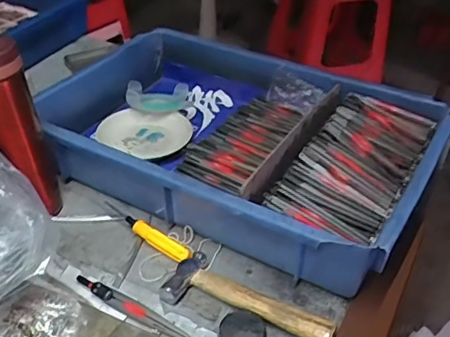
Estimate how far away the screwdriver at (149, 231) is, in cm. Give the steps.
Edge pixels: (105, 203), (192, 255)
Physical span parallel to the image plane ≈ 10.6 cm
Apparent span = √((192 - 105)² + (255 - 203)²) = 101 px
Focal length ≈ 520 px
Depth = focal length × physical span / apparent span = 520 × 10.6 / 101 = 54.6 cm
